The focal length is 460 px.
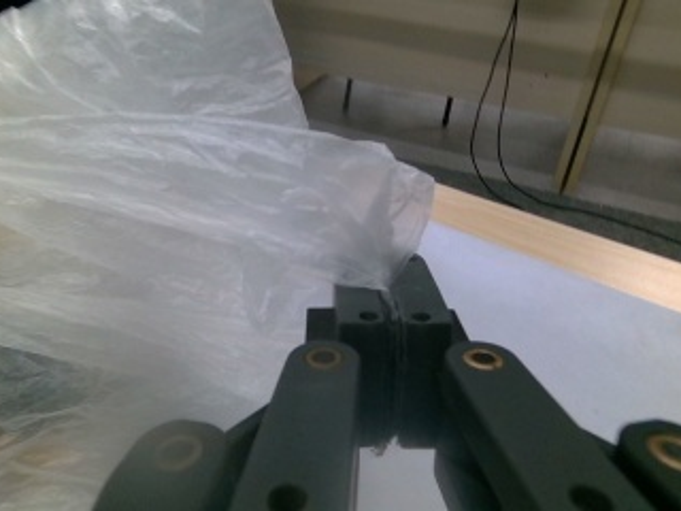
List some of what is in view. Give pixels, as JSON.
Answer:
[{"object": "bag", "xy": [94, 213]}]

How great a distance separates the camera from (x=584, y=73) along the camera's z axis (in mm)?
1239

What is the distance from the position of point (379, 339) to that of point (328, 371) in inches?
0.66

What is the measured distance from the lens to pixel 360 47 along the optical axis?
1497 mm

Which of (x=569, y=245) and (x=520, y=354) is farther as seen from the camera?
(x=569, y=245)

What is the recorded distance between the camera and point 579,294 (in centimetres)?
27.6

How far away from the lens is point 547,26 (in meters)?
1.210

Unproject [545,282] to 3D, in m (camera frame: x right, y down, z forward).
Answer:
(0.126, 0.016, 0.285)

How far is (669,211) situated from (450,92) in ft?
2.470

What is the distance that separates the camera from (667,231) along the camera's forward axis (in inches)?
52.87

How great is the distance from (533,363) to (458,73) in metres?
1.327

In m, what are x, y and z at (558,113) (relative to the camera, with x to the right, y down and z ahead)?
(0.628, -0.408, 1.336)

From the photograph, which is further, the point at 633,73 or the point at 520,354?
the point at 633,73

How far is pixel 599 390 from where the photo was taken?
8.94 inches

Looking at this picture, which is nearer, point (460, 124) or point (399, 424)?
point (399, 424)

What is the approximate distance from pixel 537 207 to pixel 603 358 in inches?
51.31

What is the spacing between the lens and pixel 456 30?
132.1cm

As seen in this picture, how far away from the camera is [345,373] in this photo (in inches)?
2.64
